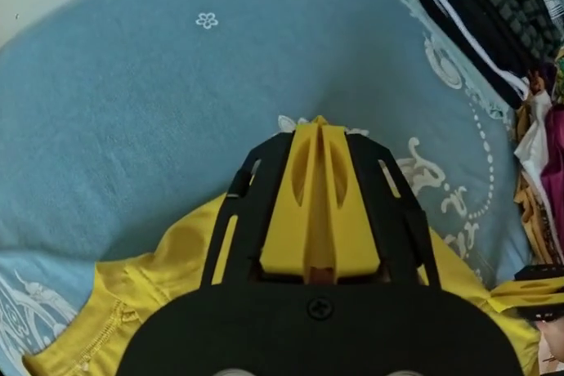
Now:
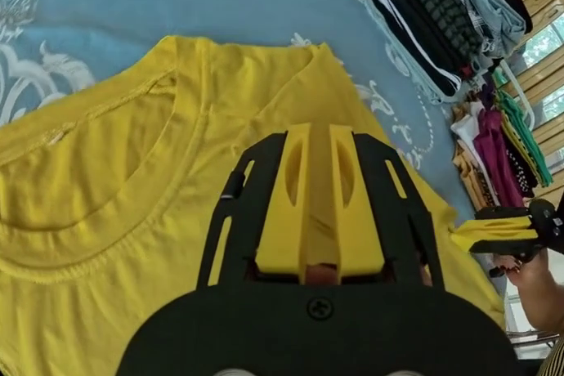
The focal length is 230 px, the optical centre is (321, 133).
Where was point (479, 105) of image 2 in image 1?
[545, 100]
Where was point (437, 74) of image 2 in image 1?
[500, 80]
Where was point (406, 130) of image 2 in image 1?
[460, 196]
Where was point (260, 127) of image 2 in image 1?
hidden
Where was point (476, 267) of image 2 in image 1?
[519, 322]
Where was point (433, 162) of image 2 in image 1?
[491, 222]
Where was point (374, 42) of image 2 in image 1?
[410, 51]
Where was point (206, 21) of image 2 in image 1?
[136, 180]
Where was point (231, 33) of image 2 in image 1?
[175, 186]
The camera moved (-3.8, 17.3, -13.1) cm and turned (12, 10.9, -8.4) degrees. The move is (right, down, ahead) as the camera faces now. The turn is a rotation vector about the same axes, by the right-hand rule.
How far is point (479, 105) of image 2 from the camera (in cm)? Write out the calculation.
Same point in image 1: (545, 100)
Lens distortion: too large to triangulate
Estimated depth ≈ 62.1 cm
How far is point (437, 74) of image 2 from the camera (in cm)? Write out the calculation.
Same point in image 1: (500, 80)
Lens distortion: too large to triangulate
Estimated depth ≈ 53.4 cm
